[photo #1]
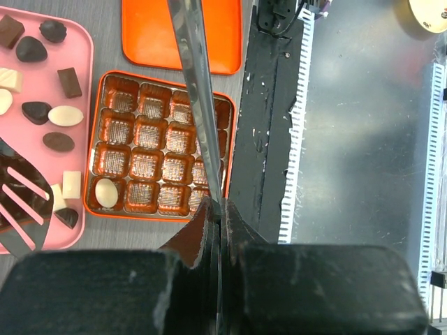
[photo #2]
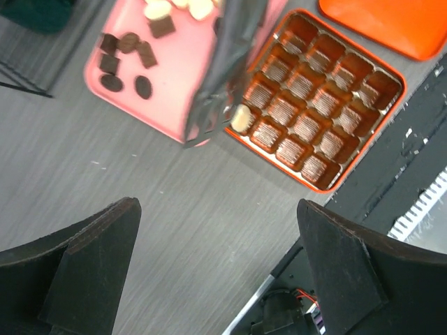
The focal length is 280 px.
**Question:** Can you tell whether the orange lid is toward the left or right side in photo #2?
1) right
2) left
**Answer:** 1

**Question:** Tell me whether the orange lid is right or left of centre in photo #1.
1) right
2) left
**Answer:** 2

